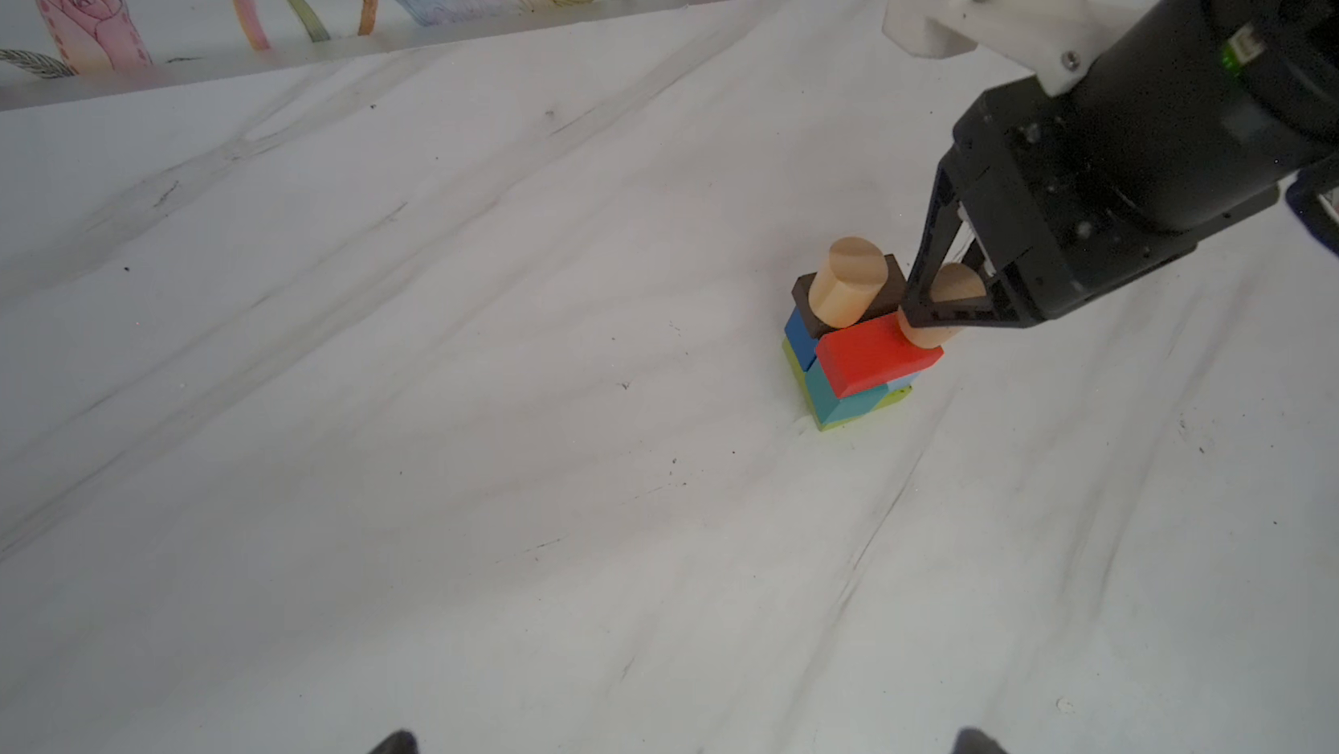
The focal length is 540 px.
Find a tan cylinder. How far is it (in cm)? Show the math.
Pixel: (853, 273)
Opposite edges: (820, 269), (875, 297)
Span in the image = sqrt((875 - 820)**2 + (297 - 269)**2) = 62 px
Physical span ~ 2.9 cm
Depth = focal length * physical span / span in the image = 540 * 2.9 / 62 = 25.3 cm
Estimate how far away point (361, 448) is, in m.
0.292
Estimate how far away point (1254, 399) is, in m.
0.379
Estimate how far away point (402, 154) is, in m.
0.355
